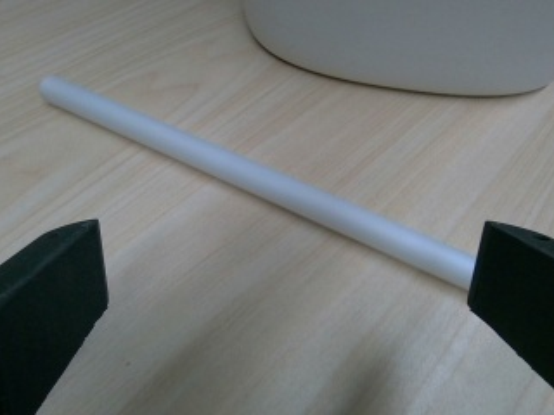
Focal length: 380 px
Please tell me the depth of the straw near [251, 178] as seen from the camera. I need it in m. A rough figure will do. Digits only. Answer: 0.15
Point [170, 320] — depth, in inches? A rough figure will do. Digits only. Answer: 5
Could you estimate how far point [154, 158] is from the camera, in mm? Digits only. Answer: 157
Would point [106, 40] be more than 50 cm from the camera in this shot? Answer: No
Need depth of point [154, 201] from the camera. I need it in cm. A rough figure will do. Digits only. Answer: 15
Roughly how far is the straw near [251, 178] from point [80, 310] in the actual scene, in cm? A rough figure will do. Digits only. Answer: 9
